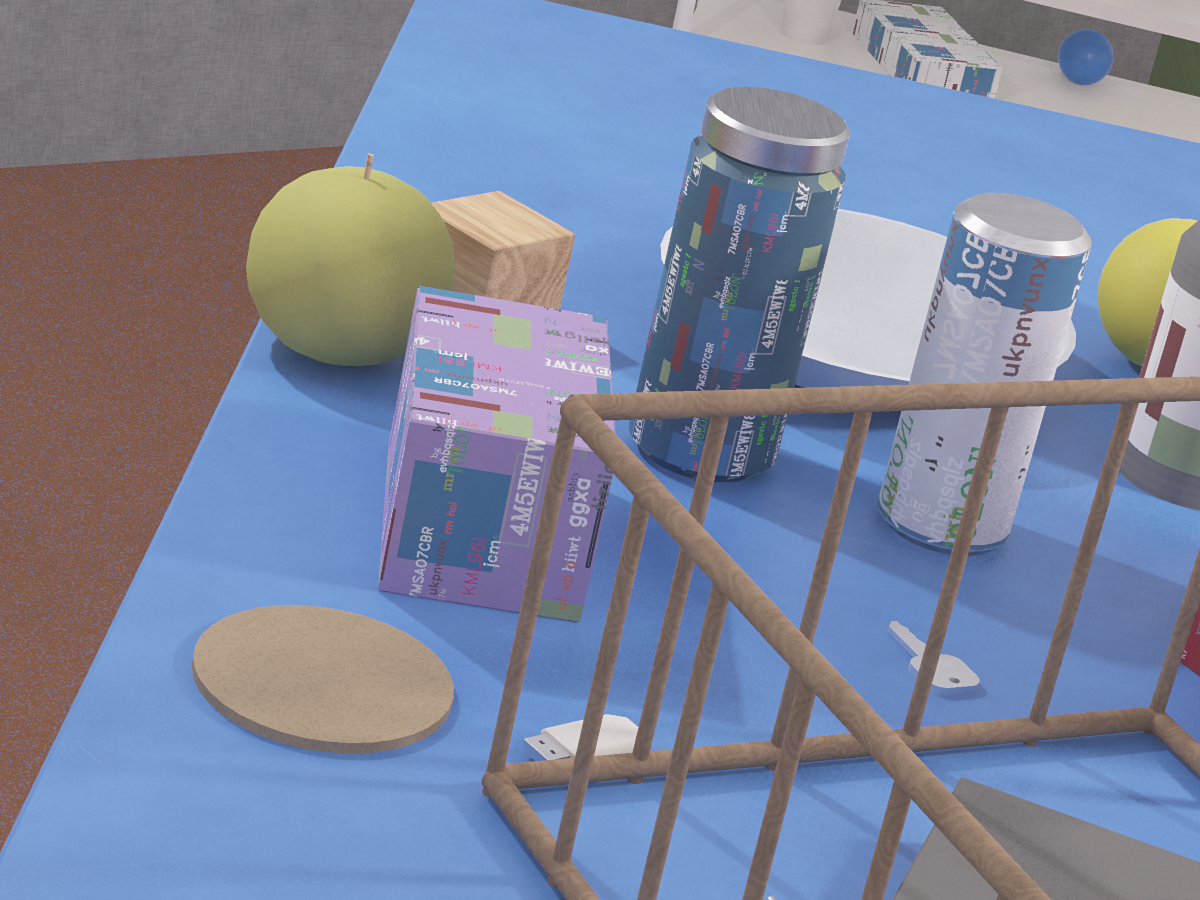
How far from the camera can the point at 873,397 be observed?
1007 mm

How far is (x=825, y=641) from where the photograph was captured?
1.157 meters

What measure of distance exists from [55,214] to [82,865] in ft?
8.970

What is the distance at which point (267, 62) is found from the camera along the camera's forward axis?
3.847 m

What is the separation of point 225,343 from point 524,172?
6.240ft

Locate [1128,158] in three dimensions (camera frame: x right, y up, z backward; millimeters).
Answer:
(284, 157, -1717)

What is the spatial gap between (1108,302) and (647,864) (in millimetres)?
579

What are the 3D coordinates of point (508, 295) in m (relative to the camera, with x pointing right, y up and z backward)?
(-0.038, 0.064, -1.323)

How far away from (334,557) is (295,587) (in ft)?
0.096

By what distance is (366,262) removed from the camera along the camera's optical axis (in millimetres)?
1240

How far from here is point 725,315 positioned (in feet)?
4.005

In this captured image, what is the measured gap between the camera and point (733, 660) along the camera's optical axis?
1.131 meters

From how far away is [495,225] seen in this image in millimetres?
1326

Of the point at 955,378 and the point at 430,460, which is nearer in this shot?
the point at 430,460

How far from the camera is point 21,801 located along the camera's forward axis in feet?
8.350

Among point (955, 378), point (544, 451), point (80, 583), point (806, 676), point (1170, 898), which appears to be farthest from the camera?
point (80, 583)

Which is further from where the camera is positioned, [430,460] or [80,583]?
[80,583]
